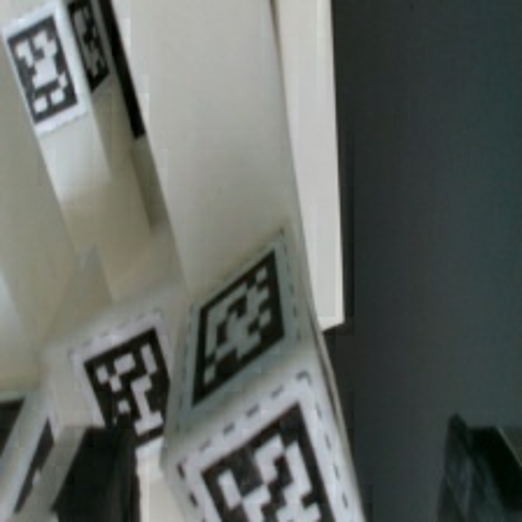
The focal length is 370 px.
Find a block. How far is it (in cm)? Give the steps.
Position in the image: (255, 432)
Opposite edges: (168, 410), (327, 375)
Apparent span = √((327 - 168)² + (410 - 375)²) = 163 px
Actual span ≈ 3.4 cm
Distance = focal length · actual span / apparent span = 370 · 3.4 / 163 = 7.7 cm
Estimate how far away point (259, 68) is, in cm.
8.3
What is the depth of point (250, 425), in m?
0.070
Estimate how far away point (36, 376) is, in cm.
9.7
